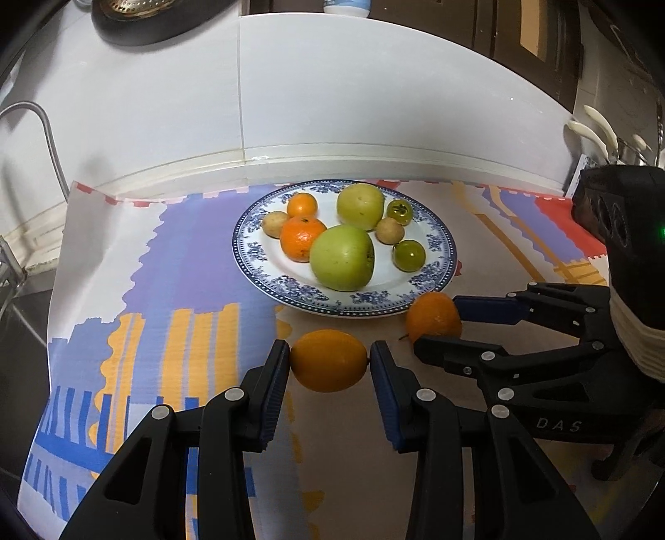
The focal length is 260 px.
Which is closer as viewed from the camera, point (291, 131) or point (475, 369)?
point (475, 369)

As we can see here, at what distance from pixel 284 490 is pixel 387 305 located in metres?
0.138

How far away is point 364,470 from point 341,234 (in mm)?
149

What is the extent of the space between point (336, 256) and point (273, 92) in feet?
0.762

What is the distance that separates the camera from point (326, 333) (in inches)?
4.78

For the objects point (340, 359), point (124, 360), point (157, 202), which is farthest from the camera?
point (157, 202)

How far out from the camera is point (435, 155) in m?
0.335

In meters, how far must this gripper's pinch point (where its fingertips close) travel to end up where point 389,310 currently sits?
0.062

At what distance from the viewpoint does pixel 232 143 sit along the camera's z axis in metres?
0.274

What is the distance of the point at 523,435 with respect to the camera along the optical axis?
0.049 metres

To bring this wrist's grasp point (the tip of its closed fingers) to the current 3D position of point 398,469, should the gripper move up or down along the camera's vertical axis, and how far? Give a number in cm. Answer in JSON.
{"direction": "down", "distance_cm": 6.9}

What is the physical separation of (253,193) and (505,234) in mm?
344

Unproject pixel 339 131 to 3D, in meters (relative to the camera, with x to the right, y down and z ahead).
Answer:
(0.013, -0.197, 0.293)

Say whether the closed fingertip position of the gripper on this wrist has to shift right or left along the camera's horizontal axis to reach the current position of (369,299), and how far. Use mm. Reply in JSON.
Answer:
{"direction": "right", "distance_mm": 29}

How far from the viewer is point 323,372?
111mm

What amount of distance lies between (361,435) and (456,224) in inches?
10.64

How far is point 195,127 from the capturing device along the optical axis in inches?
9.63

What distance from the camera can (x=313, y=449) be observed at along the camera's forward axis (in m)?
0.119

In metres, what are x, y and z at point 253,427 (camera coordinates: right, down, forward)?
(-0.023, 0.045, 0.067)

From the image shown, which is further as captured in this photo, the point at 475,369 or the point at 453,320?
the point at 453,320

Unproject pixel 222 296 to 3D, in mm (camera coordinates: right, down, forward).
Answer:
(-85, 11, 192)

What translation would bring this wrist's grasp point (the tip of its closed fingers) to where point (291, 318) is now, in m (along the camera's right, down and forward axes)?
(-0.027, -0.009, 0.050)

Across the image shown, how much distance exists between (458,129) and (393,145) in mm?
116

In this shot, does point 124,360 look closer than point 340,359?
No

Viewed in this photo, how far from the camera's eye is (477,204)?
1.113ft

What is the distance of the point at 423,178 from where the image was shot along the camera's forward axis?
345 millimetres

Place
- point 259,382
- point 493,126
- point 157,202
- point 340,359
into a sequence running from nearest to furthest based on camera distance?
point 259,382 → point 340,359 → point 157,202 → point 493,126
